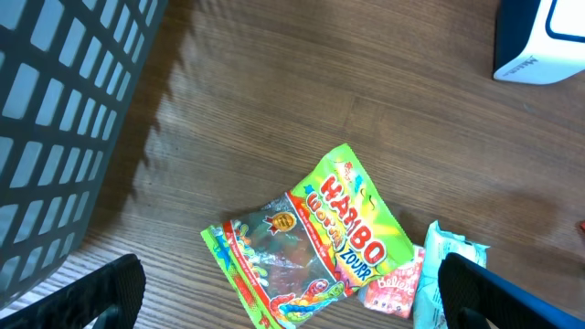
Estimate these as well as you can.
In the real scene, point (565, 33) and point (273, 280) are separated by 384 mm, point to point.
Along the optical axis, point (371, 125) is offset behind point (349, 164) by 50 mm.
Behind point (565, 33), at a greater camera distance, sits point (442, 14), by 58 mm.
